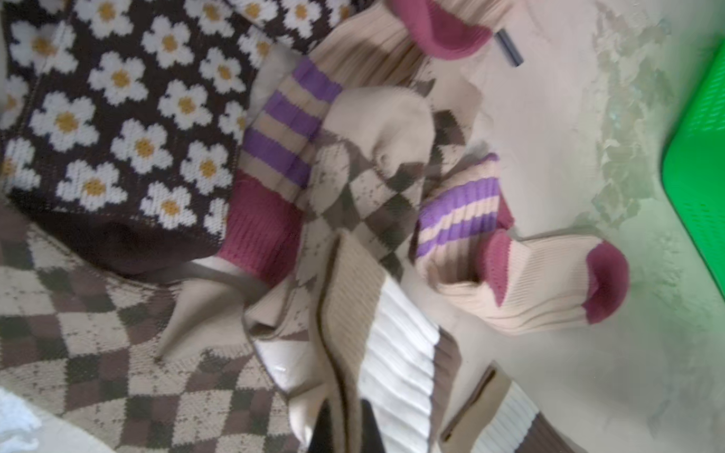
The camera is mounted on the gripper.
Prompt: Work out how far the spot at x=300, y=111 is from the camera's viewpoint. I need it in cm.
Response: About 18.7 centimeters from the camera.

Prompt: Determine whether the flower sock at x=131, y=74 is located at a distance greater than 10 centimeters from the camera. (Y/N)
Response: Y.

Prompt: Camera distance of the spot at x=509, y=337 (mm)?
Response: Looks like 270 millimeters.

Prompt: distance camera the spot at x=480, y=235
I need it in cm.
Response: Approximately 22.8 centimeters.

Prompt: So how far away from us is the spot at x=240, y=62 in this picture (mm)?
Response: It's roughly 169 millimeters from the lens.

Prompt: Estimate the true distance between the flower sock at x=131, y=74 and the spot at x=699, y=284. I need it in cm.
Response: That's roughly 52.7 centimeters.

